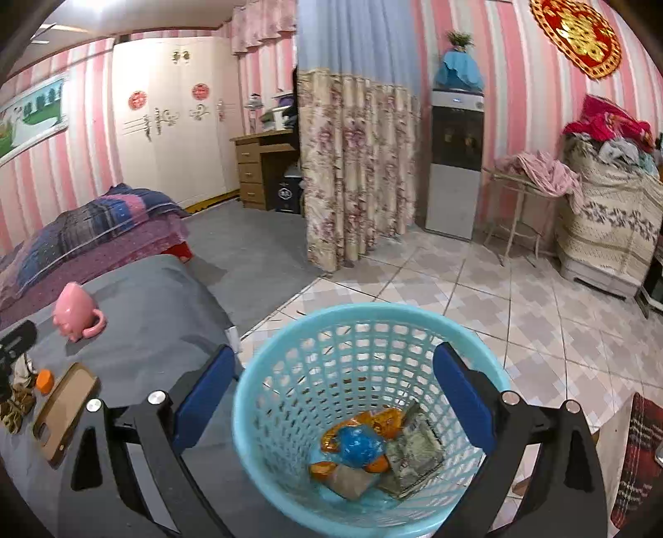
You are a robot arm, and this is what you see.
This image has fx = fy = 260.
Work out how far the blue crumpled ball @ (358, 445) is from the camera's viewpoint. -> 291 millimeters.
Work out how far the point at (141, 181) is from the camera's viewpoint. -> 1888 millimeters.
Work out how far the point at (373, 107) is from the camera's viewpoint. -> 1036 millimeters.
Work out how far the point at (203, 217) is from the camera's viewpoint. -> 2328 millimeters.
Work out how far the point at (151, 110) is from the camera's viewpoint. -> 1665 millimeters.
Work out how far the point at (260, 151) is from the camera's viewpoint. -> 1992 millimeters.
